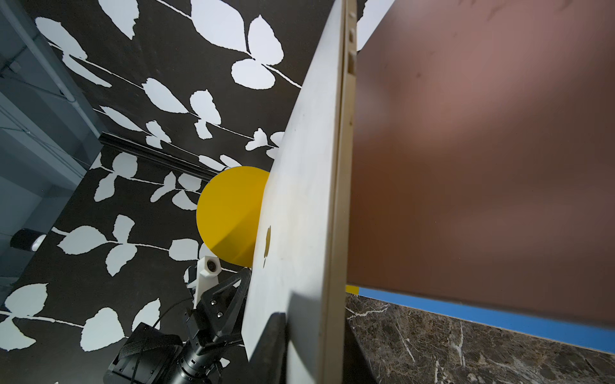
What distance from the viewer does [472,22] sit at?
80 millimetres

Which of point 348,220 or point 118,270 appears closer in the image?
point 348,220

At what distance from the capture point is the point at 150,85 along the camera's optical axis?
48.4 centimetres

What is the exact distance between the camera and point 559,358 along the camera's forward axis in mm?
301

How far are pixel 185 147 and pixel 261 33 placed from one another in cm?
48.6

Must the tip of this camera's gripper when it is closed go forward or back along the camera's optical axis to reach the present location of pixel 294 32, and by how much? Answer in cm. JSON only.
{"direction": "forward", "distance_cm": 23.7}

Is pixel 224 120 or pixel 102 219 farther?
pixel 102 219

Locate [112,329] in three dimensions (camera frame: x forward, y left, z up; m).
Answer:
(0.585, 0.523, -0.337)

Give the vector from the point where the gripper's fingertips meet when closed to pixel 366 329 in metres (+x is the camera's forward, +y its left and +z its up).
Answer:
(0.553, -0.185, -0.323)

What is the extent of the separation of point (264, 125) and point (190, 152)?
0.333 metres

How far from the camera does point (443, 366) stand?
6.6 cm

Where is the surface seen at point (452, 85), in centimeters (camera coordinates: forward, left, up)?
(8.2, -5.6, 4.0)

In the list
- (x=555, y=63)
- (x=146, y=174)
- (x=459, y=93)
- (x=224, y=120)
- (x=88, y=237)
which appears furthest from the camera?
(x=146, y=174)

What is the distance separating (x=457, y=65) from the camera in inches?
3.21

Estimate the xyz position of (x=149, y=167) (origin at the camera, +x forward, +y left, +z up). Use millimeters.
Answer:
(742, 534, 95)

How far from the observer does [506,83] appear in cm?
6.6

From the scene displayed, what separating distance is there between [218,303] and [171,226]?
1.798 ft

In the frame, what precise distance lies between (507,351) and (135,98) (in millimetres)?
902

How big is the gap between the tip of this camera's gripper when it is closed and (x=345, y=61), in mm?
97

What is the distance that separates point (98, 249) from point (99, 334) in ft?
0.698

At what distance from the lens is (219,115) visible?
52.7 cm

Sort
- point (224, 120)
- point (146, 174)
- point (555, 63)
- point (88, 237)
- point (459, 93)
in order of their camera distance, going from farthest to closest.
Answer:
point (146, 174) → point (88, 237) → point (224, 120) → point (459, 93) → point (555, 63)

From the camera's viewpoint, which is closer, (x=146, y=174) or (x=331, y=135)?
(x=331, y=135)

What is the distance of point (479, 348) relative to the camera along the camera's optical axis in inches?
15.24

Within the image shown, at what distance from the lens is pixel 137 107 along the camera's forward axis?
559 millimetres

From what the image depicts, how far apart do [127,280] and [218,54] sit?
640 millimetres

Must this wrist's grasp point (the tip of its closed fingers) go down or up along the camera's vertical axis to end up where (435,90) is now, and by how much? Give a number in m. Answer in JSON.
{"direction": "up", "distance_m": 0.091}
